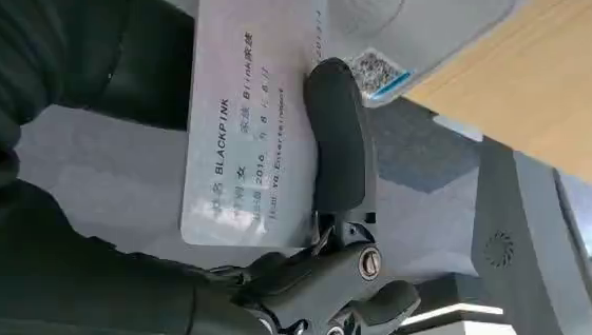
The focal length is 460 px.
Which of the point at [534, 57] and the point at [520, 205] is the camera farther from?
The point at [520, 205]
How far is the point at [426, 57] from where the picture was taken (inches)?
Approx. 6.9 in
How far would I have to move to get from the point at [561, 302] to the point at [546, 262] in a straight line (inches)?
Approx. 4.0 in
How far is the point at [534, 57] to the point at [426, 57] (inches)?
Approx. 3.1 in
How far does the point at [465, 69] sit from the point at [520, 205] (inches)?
Approx. 42.9 in
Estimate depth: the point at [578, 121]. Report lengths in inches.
Approx. 10.3 in
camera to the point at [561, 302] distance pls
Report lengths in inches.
Approx. 41.7 in
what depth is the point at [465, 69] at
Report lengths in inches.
Approx. 8.7 in
